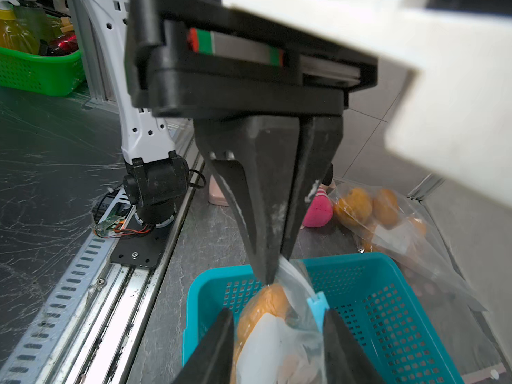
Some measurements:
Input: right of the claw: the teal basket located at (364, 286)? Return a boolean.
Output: true
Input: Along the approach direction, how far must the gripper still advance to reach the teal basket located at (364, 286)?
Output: approximately 25.3 cm
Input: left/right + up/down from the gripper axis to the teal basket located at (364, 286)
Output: 15.3 cm to the right; 26.6 cm down
